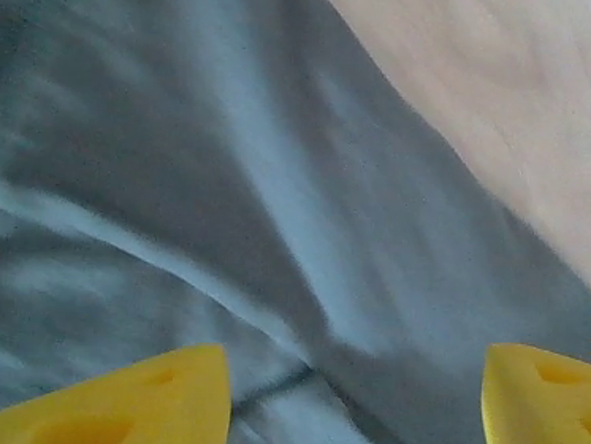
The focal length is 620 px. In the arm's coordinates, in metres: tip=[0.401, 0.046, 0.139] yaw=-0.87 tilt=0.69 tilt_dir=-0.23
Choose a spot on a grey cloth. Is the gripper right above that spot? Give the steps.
Grey cloth: pixel (170, 156)
Spot straight below the gripper: (153, 244)
Gap right in the picture ≈ 0.007 m
Gap up in the picture ≈ 0.025 m
Picture right, in the arm's axes = (cos(yaw), sin(yaw)) = (cos(-0.87), sin(-0.87)) = (0.645, -0.764)
Picture up, in the arm's axes = (-sin(yaw), cos(yaw)) = (0.764, 0.645)
Move = gap right × picture right + gap up × picture up = 0.007 × (0.645, -0.764) + 0.025 × (0.764, 0.645) = (0.024, 0.011) m
Goal = tip + move = (0.401, 0.046) + (0.024, 0.011) = (0.425, 0.057) m
Distance to move = √(0.024² + 0.011²) = 0.026 m
Lined up (within 0.02 m)? 0.026 ≥ 0.02, so no
